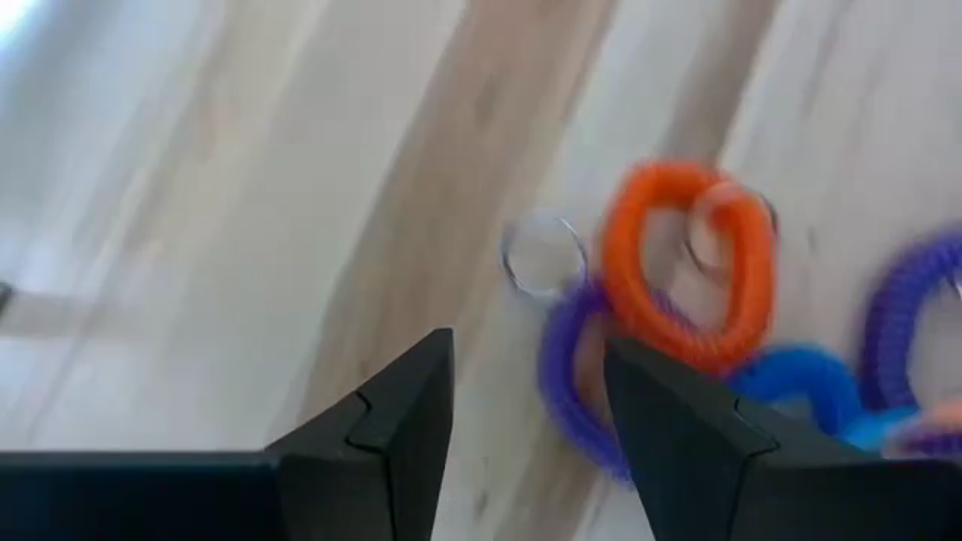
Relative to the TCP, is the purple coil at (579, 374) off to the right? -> Yes.
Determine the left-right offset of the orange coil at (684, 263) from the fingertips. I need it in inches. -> 1.8 in to the right.
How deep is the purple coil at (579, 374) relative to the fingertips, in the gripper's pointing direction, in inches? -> 0.7 in.
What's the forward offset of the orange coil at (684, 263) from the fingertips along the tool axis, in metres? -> 0.031 m.
